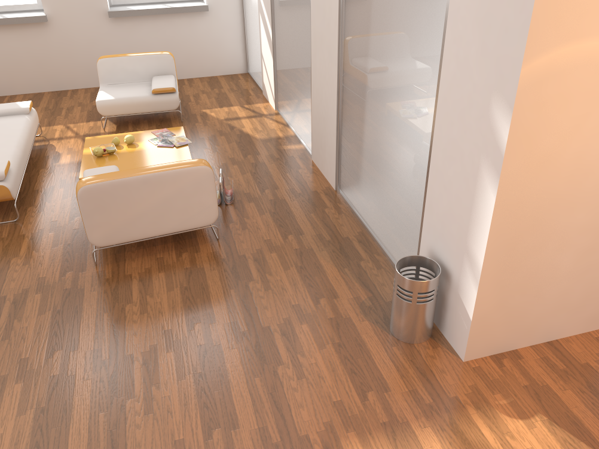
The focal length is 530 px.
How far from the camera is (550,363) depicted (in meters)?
2.90

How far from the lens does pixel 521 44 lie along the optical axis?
2073 millimetres

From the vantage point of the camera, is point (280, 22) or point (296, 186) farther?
point (280, 22)

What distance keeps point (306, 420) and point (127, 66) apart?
517 centimetres

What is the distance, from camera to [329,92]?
4.42 metres

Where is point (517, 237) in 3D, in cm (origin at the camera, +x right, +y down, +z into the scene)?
(105, 6, 256)

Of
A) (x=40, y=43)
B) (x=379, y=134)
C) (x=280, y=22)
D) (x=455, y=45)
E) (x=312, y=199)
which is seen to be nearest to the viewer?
(x=455, y=45)

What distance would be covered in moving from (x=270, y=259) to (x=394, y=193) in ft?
3.28

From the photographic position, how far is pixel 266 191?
471cm

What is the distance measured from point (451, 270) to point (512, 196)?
0.63m

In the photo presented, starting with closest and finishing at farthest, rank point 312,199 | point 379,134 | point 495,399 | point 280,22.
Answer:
1. point 495,399
2. point 379,134
3. point 312,199
4. point 280,22

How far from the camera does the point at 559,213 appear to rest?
8.39ft

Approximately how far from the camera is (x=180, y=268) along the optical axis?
3733 millimetres

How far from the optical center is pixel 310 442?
2.50 m

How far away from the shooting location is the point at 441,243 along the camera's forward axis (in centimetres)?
296

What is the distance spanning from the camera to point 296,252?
3880mm

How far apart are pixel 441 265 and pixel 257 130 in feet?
11.4

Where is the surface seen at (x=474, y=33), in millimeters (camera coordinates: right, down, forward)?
(778, -846, 2353)

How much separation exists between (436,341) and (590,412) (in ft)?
2.71

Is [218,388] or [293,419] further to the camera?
[218,388]

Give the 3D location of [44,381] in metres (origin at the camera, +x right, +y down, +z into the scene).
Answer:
(-1.38, 0.85, 2.86)

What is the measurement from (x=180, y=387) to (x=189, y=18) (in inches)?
238

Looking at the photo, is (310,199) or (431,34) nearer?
(431,34)
